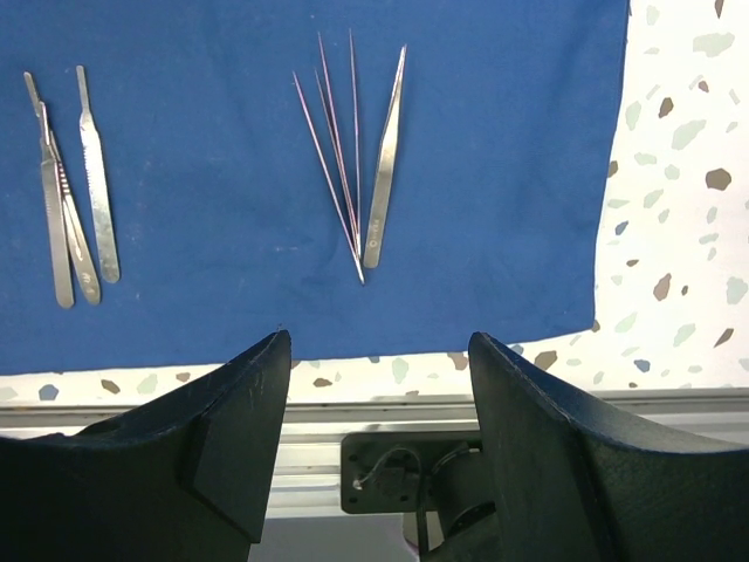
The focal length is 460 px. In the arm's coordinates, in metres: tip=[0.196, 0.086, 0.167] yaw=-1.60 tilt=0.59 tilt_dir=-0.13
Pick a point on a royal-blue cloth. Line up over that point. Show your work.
Royal-blue cloth: at (235, 254)
Going straight down, the gripper lands at: (365, 248)
Error right in the image ≈ -0.083 m
Error up in the image ≈ -0.003 m
Image right, in the arm's axes = (cos(yaw), sin(yaw)) = (cos(-1.60), sin(-1.60)) = (-0.029, -1.000)
Image up, in the arm's axes = (-sin(yaw), cos(yaw)) = (1.000, -0.029)
Move = error right * image right + error up * image up = -0.083 * (-0.029, -1.000) + (-0.003) * (1.000, -0.029) = (-0.001, 0.083) m
Goal = tip + move = (0.196, 0.086) + (-0.001, 0.083) = (0.195, 0.169) m
Length of the move = sqrt((-0.001)^2 + 0.083^2) = 0.083 m
Lined up already (within 0.02 m)? 0.083 >= 0.02, so no
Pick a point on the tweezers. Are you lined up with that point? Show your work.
Tweezers: at (63, 223)
Going straight down, the gripper lands at: (365, 248)
Error right in the image ≈ -0.184 m
Error up in the image ≈ 0.019 m
Image right, in the arm's axes = (cos(yaw), sin(yaw)) = (cos(-1.60), sin(-1.60)) = (-0.029, -1.000)
Image up, in the arm's axes = (-sin(yaw), cos(yaw)) = (1.000, -0.029)
Move = error right * image right + error up * image up = -0.184 * (-0.029, -1.000) + 0.019 * (1.000, -0.029) = (0.024, 0.183) m
Goal = tip + move = (0.196, 0.086) + (0.024, 0.183) = (0.220, 0.269) m
Length of the move = sqrt(0.024^2 + 0.183^2) = 0.185 m
Lined up (within 0.02 m)? 0.185 >= 0.02, so no
